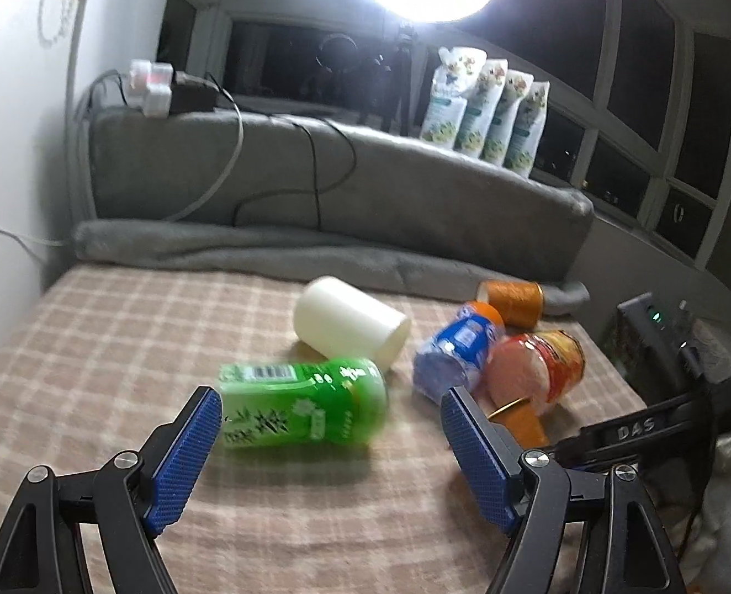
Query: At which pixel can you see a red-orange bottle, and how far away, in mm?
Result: (537, 369), 282 mm
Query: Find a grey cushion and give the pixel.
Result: (338, 192)
